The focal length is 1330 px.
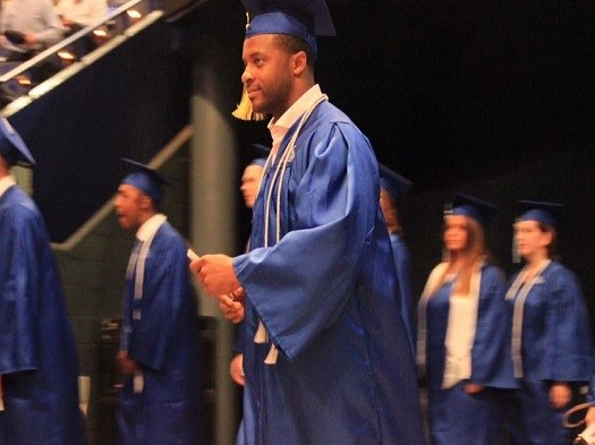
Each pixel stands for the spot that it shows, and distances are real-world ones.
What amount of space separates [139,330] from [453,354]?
173cm

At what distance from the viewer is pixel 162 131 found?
11224 millimetres

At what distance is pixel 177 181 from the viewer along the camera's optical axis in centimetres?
1113

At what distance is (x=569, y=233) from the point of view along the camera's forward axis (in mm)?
12106

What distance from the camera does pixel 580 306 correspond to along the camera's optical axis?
7.63 m

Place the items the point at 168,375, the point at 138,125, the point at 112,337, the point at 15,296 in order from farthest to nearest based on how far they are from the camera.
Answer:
the point at 138,125, the point at 112,337, the point at 168,375, the point at 15,296

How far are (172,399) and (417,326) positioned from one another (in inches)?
72.4

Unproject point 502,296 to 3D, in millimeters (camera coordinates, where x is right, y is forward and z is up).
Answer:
(1128, 7317, -405)

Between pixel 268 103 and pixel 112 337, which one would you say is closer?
pixel 268 103

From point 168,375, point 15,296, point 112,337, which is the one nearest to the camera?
point 15,296

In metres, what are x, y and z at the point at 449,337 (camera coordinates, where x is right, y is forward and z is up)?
(0.84, 7.31, -0.64)

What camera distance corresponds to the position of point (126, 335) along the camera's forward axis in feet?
24.1

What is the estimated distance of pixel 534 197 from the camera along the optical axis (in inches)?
484

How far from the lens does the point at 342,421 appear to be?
3.75 m

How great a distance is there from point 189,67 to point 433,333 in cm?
488

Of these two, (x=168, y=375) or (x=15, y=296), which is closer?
(x=15, y=296)

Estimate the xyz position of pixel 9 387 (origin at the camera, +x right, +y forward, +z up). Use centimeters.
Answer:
(-133, 610, -76)

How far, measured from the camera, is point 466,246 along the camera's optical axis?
753 centimetres

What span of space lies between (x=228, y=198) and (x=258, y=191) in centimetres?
664

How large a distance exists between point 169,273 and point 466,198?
1749mm

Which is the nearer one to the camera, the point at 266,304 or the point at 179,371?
the point at 266,304

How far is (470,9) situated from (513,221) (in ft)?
6.67

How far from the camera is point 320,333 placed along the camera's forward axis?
12.3 ft
